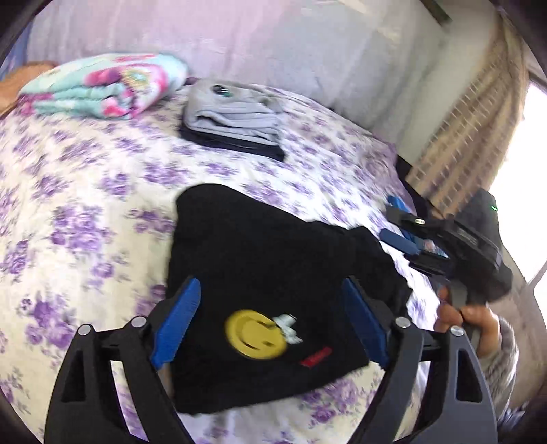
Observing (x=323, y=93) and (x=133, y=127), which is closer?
(x=133, y=127)

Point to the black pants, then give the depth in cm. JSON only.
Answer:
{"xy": [267, 273], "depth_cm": 16.8}

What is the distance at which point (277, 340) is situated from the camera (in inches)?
5.30

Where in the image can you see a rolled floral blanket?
[106,85]

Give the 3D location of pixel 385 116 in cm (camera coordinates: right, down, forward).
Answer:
(57.4, -54.1, 83.9)

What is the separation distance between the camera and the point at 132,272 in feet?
0.50

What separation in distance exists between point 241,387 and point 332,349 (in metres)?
0.07

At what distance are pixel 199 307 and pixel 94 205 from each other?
161mm

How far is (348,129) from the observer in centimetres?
77.3

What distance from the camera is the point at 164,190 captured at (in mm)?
245

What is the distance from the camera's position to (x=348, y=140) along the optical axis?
739 mm

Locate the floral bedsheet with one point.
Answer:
(85, 191)

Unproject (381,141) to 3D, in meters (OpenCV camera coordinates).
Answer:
(0.539, -0.404, 0.864)

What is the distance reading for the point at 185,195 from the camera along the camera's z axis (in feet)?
0.62

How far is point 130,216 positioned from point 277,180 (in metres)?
0.27

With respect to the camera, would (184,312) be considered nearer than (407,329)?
No

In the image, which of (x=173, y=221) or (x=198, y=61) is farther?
(x=198, y=61)

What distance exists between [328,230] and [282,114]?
347mm

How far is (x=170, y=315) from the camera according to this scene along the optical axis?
2.98 inches

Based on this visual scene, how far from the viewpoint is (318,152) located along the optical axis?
2.242ft
